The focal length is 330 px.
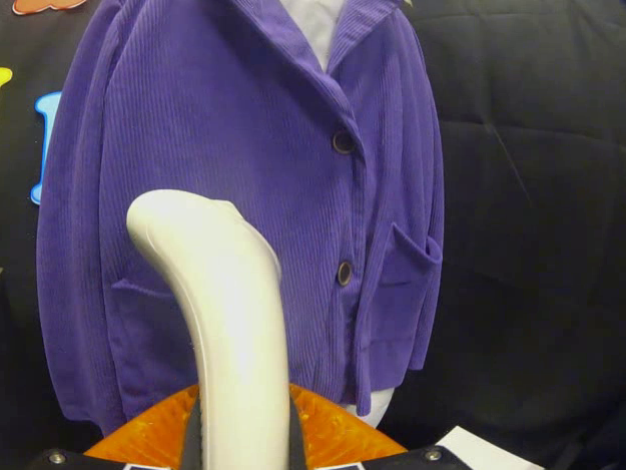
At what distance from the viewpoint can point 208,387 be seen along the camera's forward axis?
99 millimetres

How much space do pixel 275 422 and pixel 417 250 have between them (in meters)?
0.258

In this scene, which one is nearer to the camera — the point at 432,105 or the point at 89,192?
the point at 89,192

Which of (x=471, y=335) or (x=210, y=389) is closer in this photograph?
(x=210, y=389)

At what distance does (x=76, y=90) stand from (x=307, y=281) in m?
0.261

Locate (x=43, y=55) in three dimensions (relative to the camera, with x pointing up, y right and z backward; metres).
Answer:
(0.518, -0.602, -0.467)

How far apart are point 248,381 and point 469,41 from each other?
1.000 m

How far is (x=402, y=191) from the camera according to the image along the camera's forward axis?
32.1 centimetres

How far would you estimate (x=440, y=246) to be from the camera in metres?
0.382

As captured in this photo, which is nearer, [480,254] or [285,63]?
[285,63]

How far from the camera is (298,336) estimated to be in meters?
0.277

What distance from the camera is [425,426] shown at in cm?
76.4

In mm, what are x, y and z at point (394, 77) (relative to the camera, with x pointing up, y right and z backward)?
(180, 90, -292)

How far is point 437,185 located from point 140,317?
0.339 metres

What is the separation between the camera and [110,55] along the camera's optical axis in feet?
0.556

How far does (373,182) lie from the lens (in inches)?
11.76

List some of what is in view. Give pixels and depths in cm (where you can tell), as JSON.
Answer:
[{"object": "white garment steamer", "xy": [224, 313], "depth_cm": 11.0}, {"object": "white sheet", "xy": [500, 463]}, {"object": "black booth wall", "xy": [574, 202]}, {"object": "purple corduroy jacket", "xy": [234, 172], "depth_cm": 23.9}]

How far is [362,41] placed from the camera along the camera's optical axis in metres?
0.263
